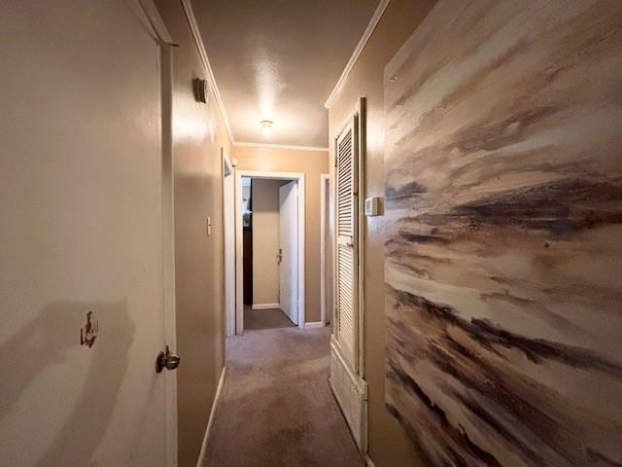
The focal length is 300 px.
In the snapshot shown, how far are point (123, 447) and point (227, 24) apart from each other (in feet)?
5.69

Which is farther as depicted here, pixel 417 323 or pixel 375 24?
pixel 375 24

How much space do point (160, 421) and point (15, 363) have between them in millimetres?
706

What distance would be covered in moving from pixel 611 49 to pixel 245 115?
8.30ft

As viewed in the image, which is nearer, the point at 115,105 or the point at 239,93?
the point at 115,105

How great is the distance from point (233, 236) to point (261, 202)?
1.39 metres

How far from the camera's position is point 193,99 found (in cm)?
147

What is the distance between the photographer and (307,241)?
3756mm

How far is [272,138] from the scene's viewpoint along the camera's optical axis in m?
3.32

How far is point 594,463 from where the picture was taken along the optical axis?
51 cm

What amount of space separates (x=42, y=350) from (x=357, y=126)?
1636mm

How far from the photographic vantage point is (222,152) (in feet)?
8.36

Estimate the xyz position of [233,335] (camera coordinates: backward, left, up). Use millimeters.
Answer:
(-3537, 924, -1215)

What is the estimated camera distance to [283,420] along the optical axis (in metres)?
2.02

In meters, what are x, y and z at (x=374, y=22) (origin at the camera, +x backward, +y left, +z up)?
(-1.46, -0.31, 1.04)

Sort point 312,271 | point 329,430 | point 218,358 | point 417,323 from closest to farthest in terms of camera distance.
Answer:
point 417,323 → point 329,430 → point 218,358 → point 312,271

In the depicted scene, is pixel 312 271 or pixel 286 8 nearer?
pixel 286 8

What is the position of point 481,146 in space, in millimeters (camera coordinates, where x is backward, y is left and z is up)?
(-750, -432, 220)

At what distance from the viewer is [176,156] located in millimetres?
1125

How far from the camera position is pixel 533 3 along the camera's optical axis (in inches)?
23.8

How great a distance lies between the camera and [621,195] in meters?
0.47

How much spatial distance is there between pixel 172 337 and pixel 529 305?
1.07m

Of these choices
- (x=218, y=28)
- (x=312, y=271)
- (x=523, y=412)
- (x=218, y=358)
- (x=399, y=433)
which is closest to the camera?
(x=523, y=412)
